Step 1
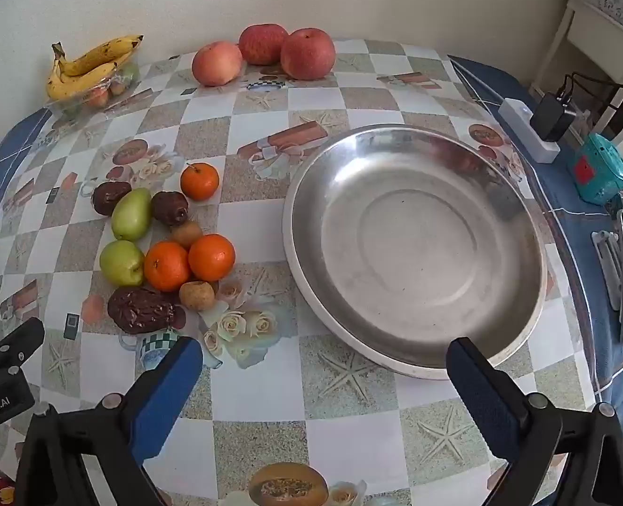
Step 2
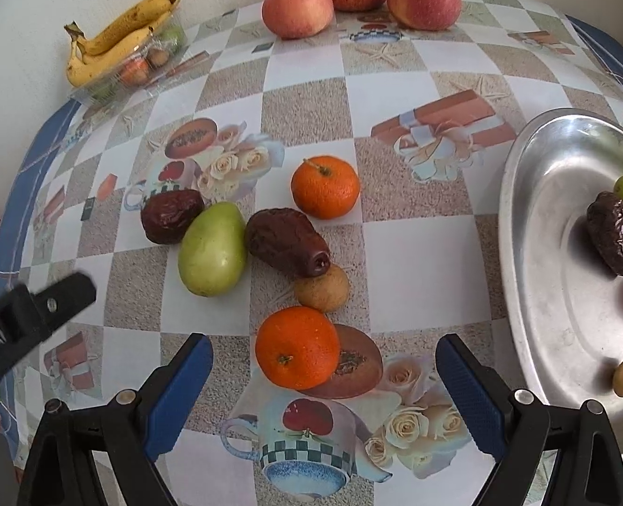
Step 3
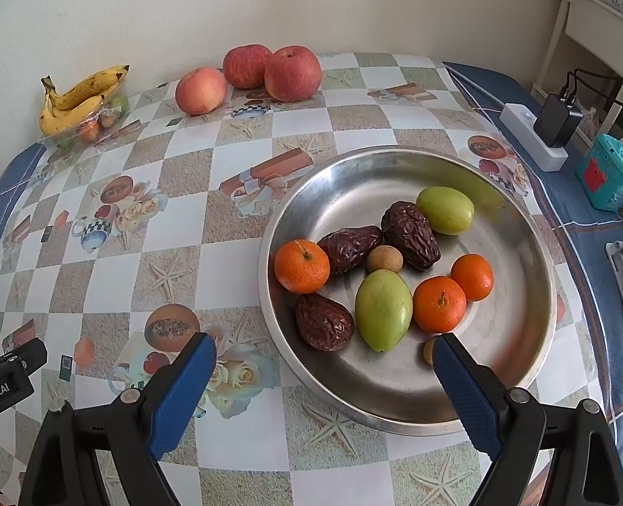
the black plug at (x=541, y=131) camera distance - 25.9 centimetres
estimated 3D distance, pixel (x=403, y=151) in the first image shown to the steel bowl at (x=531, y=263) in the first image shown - 16.4 centimetres
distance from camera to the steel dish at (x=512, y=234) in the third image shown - 20.9 centimetres
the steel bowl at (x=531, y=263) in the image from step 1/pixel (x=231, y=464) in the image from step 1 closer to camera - pixel (x=231, y=464) in the image from step 1
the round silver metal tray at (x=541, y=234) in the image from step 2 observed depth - 13.1 centimetres
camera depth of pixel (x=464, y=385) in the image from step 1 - 8.3 centimetres
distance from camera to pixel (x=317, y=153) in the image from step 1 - 23.6 centimetres
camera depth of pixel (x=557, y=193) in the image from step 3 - 23.8 centimetres
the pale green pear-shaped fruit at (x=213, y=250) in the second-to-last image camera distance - 13.7 centimetres
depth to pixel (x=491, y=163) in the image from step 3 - 26.3 centimetres
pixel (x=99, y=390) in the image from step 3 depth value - 17.6 centimetres
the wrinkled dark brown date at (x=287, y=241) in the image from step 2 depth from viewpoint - 12.6 centimetres
